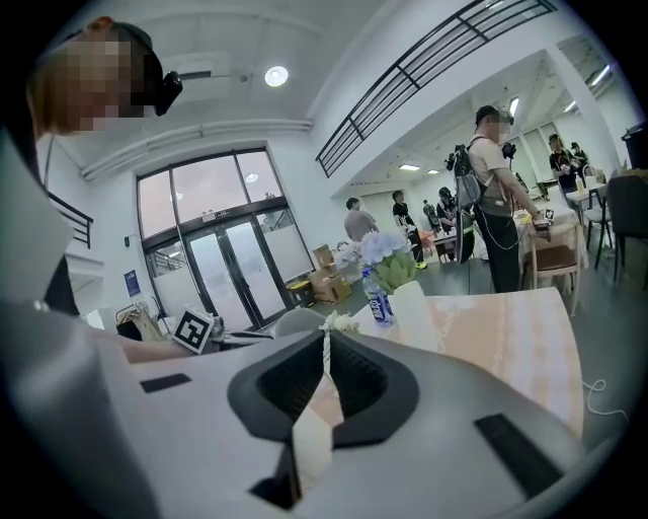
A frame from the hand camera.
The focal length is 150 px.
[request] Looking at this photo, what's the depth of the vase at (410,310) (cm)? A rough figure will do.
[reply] ~27 centimeters
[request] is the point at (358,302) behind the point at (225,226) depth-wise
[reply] No
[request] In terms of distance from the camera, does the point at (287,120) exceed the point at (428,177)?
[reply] No
